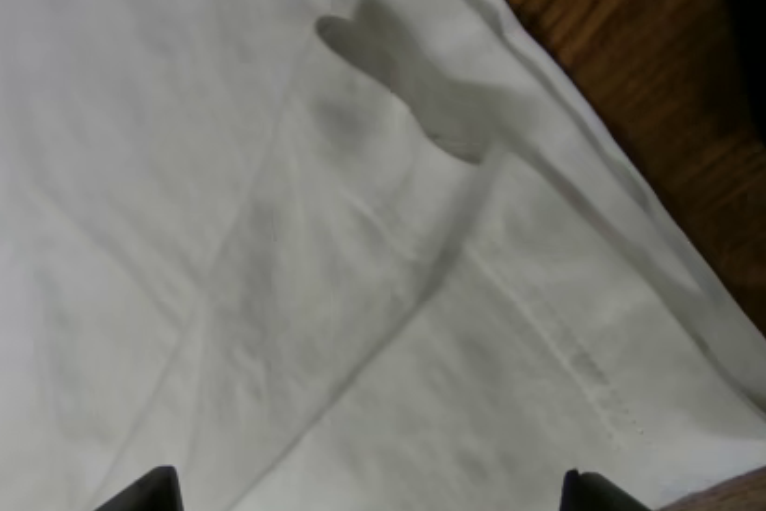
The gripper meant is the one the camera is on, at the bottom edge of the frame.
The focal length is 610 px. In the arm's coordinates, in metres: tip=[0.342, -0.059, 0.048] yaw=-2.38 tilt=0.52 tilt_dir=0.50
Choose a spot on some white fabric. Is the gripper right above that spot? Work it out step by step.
White fabric: pixel (235, 266)
Where the gripper would land: (505, 357)
Gap right in the picture ~ -0.085 m
Gap up in the picture ~ 0.011 m
Picture right, in the arm's axes = (cos(yaw), sin(yaw)) = (cos(-2.38), sin(-2.38)) = (-0.724, -0.690)
Picture up, in the arm's axes = (-sin(yaw), cos(yaw)) = (0.690, -0.724)
Move = gap right * picture right + gap up * picture up = -0.085 * (-0.724, -0.690) + 0.011 * (0.690, -0.724) = (0.069, 0.051) m
New position = tip + move = (0.342, -0.059) + (0.069, 0.051) = (0.411, -0.008) m
Distance to move = sqrt(0.069**2 + 0.051**2) = 0.086 m
Lined up (within 0.02 m)? 0.086 >= 0.02, so no
